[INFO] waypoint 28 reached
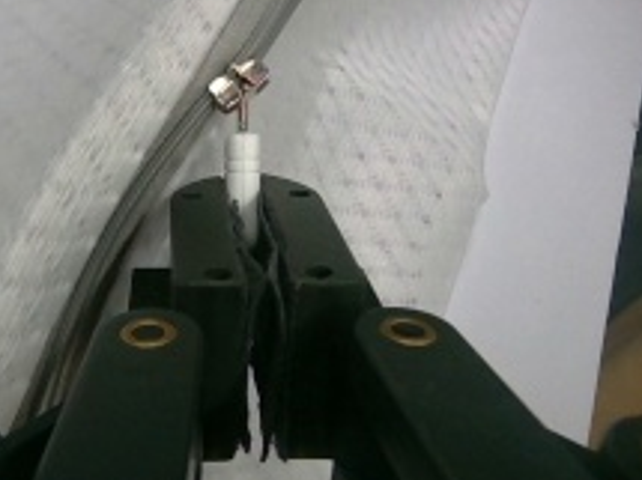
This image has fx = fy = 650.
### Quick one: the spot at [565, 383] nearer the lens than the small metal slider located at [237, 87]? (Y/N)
N

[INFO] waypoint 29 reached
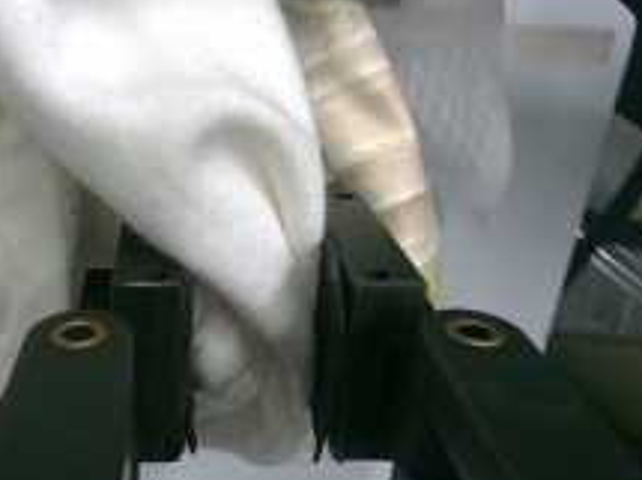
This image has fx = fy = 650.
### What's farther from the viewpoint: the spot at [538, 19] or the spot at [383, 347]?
the spot at [538, 19]

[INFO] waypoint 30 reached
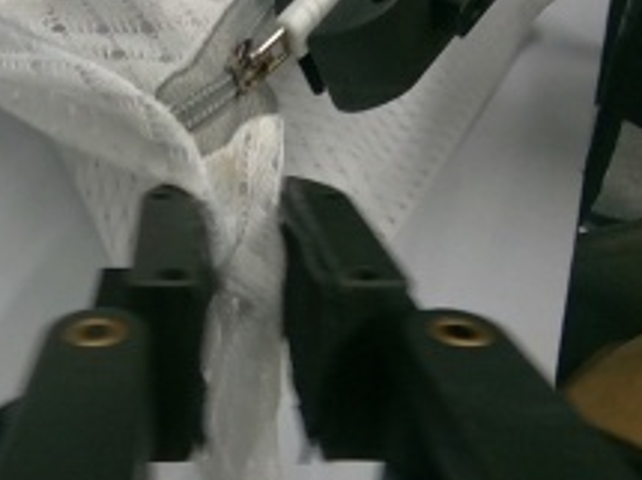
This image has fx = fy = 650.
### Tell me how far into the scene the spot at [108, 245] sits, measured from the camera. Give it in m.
0.153 m

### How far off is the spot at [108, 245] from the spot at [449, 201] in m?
0.116 m

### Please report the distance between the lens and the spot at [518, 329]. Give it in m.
0.204 m

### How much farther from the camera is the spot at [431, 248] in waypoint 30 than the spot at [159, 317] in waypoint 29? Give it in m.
0.127 m

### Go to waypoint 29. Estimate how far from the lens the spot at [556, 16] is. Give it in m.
0.339 m

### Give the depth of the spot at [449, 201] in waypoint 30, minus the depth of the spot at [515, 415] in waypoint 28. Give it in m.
0.157 m

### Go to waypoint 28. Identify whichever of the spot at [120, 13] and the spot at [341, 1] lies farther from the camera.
the spot at [341, 1]

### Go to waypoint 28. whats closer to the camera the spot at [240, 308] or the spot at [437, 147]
the spot at [240, 308]

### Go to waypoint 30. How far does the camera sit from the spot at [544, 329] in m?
0.209 m

